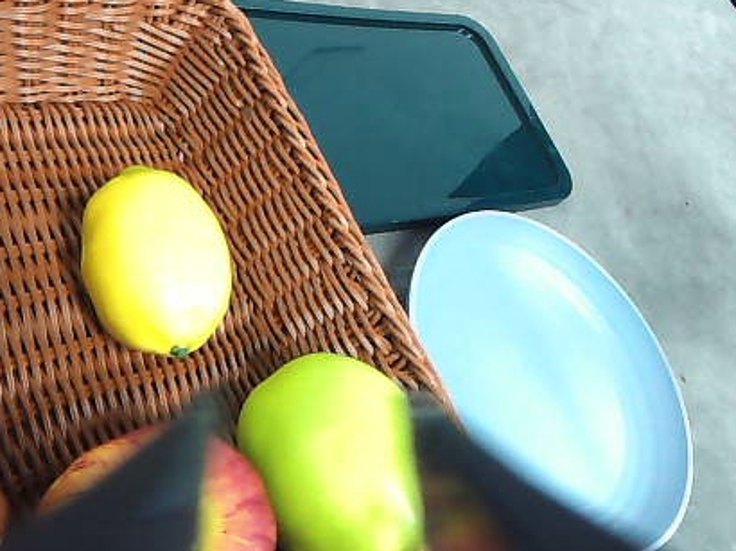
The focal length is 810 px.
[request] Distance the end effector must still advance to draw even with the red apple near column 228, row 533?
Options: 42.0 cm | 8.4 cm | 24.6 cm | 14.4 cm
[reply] 8.4 cm
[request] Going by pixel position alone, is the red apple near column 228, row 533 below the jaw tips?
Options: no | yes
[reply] yes
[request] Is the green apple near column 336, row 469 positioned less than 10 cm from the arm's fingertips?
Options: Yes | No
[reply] No
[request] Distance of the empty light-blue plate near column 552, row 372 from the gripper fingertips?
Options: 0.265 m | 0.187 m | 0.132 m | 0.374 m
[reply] 0.374 m
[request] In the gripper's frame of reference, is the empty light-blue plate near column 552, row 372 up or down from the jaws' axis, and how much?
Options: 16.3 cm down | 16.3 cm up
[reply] 16.3 cm down
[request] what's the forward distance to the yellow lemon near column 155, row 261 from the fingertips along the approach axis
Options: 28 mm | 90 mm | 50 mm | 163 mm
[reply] 163 mm
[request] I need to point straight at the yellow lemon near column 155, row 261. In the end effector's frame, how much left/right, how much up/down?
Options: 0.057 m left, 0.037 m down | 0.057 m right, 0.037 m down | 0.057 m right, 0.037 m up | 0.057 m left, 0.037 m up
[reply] 0.057 m left, 0.037 m down
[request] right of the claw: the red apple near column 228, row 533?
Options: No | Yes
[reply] No
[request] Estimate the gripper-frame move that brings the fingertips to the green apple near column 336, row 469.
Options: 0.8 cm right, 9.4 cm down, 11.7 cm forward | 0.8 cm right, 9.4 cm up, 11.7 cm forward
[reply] 0.8 cm right, 9.4 cm down, 11.7 cm forward
